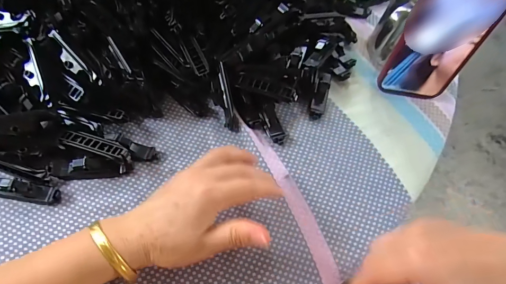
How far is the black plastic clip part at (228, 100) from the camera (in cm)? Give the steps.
Opposite edges: (223, 62), (233, 132)
Physical size ≈ 7.8 cm
Apparent size = √((233 − 223)² + (132 − 62)²) = 71 px
Focal length ≈ 300 px
Distance from the camera = focal length × physical size ÷ apparent size = 300 × 7.8 ÷ 71 = 33.0 cm
